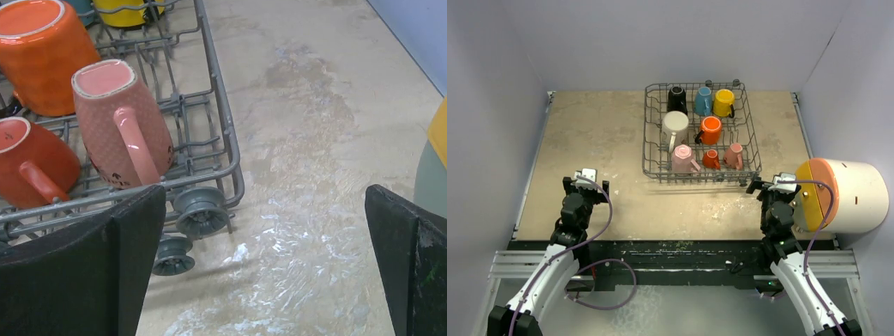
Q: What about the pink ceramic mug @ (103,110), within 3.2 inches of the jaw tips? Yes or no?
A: no
